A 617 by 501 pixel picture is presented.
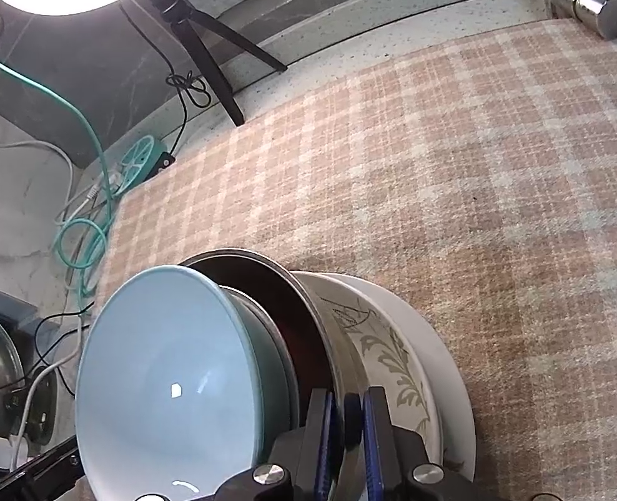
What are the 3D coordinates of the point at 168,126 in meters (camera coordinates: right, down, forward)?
(-0.232, -0.209, 0.587)

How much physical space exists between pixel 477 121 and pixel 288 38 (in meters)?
0.320

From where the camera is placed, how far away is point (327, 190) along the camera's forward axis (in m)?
0.294

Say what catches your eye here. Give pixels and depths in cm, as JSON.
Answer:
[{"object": "leaf-patterned dish", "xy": [392, 364], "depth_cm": 17.1}]

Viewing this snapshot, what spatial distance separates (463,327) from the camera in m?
0.196

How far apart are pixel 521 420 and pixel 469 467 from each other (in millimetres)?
40

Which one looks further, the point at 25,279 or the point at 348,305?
the point at 25,279

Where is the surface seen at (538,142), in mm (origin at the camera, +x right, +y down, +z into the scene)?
(150, -77, 217)

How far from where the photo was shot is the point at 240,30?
45.9 centimetres

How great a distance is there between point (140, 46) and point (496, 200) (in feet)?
1.688

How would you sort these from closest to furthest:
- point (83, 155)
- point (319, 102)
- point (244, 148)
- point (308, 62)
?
point (319, 102)
point (244, 148)
point (308, 62)
point (83, 155)

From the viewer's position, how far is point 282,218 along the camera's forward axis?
0.304m

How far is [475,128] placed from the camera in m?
0.248

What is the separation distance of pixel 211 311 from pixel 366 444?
0.074 m

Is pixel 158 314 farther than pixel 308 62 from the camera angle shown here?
No

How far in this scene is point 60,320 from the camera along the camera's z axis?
1.824 ft

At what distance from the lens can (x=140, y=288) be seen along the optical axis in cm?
14.9

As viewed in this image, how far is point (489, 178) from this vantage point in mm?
226
